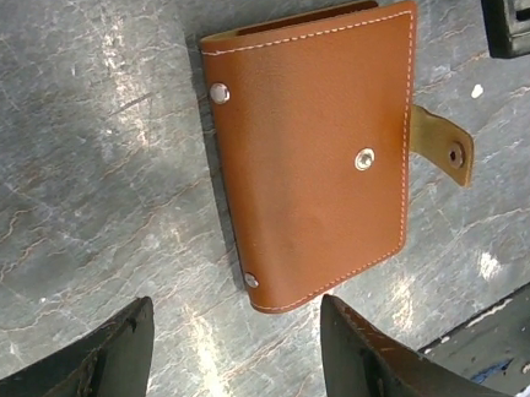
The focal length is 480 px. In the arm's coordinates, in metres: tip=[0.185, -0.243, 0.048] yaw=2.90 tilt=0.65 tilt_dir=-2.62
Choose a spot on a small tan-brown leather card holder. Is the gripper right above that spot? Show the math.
Small tan-brown leather card holder: pixel (320, 124)
Going straight down, the gripper lands at: (183, 259)
Offset right in the image ≈ 0.047 m
Offset up in the image ≈ 0.049 m
Image right, in the arm's axes = (cos(yaw), sin(yaw)) = (cos(2.90), sin(2.90)) = (-0.971, 0.239)
Image up, in the arm's axes = (-sin(yaw), cos(yaw)) = (-0.239, -0.971)
Move = offset right × image right + offset up × image up = 0.047 × (-0.971, 0.239) + 0.049 × (-0.239, -0.971) = (-0.057, -0.036) m
Target = tip + move = (0.185, -0.243) + (-0.057, -0.036) = (0.128, -0.279) m
Distance to move = √((-0.057)² + (-0.036)²) = 0.067 m
Lined up (within 0.02 m)? 0.067 ≥ 0.02, so no
